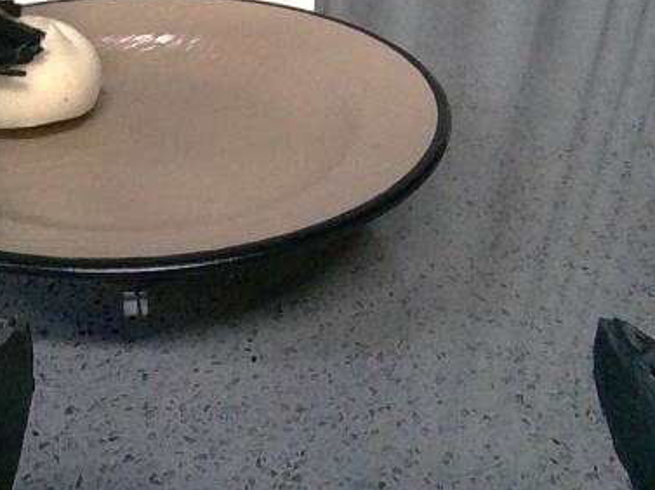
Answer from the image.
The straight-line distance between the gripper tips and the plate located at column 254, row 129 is 18.7 centimeters.
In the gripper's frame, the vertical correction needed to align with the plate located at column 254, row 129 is 5.3 centimeters down.
